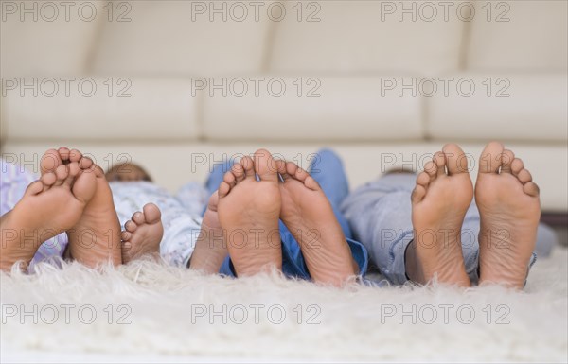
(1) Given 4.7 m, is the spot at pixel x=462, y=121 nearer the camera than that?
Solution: Yep.
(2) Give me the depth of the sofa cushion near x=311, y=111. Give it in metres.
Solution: 3.470
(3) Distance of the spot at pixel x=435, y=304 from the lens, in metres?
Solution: 1.860
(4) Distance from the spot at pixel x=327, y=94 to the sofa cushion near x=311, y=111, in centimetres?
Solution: 6.7
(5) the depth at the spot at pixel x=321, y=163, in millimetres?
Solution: 2887
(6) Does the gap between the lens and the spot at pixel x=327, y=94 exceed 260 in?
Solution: Nope.
